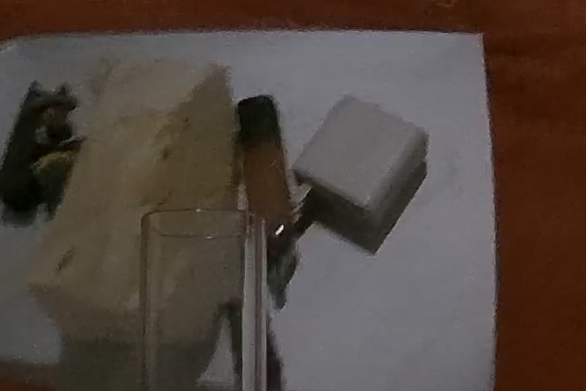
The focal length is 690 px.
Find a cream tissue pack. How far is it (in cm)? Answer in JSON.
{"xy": [140, 184], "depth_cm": 32.8}
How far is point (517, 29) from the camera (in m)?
0.436
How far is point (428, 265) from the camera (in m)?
0.367
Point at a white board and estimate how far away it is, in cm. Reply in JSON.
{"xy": [442, 312], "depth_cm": 35.6}
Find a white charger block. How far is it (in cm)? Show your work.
Pixel: (359, 166)
Opposite edges: (328, 229), (390, 112)
Apparent size = √((390 − 328)² + (229 − 112)²) = 132 px
True size ≈ 7.6 cm
Distance = focal length × true size / apparent size = 690 × 7.6 / 132 = 39.7 cm
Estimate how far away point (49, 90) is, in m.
0.469
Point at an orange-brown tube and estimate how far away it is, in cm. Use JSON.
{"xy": [263, 166], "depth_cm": 38.9}
